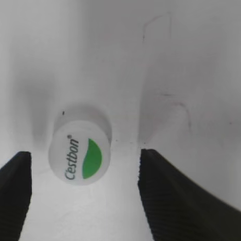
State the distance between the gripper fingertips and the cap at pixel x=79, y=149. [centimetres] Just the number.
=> 1.0
